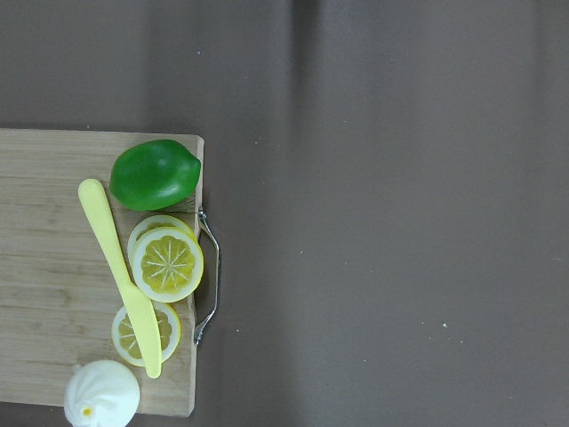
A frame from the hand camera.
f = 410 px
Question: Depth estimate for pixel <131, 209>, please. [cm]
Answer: about 34.4 cm

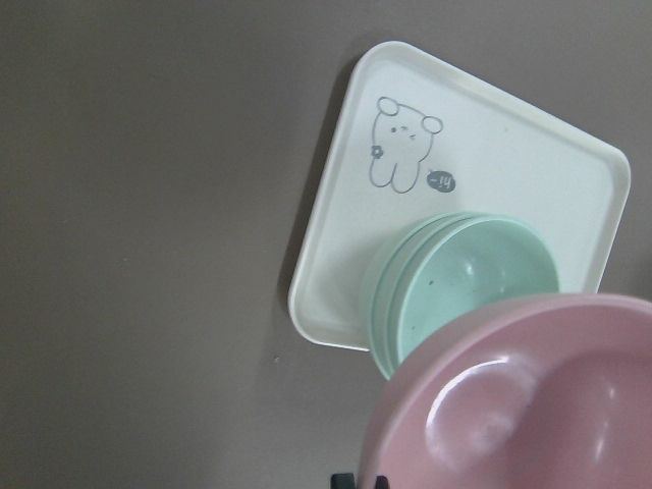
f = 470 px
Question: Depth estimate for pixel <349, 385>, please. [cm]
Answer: about 37.8 cm

